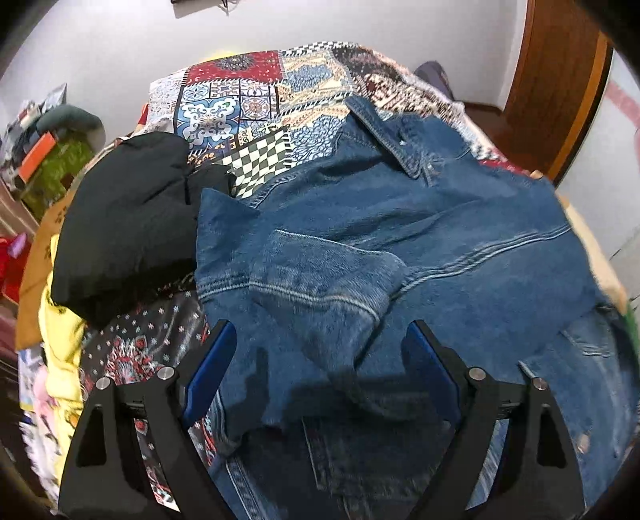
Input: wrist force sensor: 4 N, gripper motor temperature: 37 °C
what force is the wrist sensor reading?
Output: the wrist force sensor reads 4 N.
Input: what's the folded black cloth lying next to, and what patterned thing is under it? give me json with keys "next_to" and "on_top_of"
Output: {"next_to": "blue denim garment", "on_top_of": "patchwork-patterned fabric"}
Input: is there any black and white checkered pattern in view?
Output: yes, on the patterned fabric
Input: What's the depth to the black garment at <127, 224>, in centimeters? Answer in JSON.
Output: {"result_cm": 19.1}
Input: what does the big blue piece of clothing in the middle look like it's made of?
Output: denim
